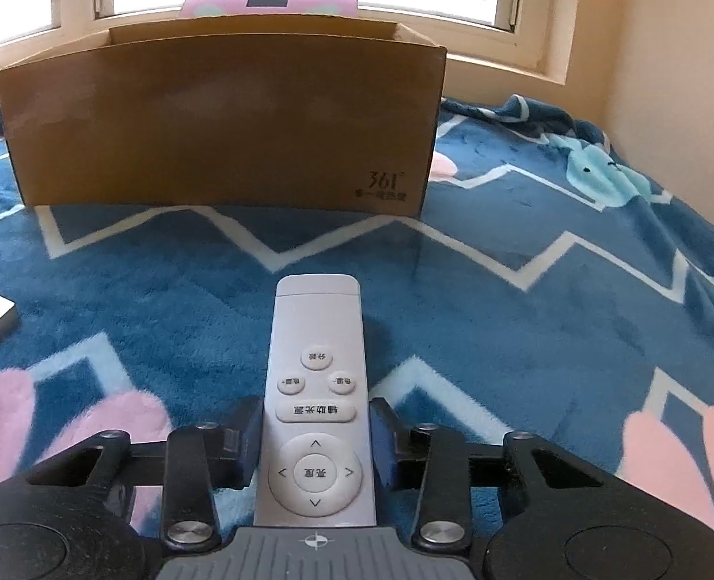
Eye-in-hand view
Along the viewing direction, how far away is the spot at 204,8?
0.504 meters.
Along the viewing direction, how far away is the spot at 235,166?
0.286 meters.
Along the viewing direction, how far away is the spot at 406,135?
0.279 meters.
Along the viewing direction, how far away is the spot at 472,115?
0.539 meters.
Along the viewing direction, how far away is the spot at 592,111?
0.575 meters.
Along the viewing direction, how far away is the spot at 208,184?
0.293 meters.
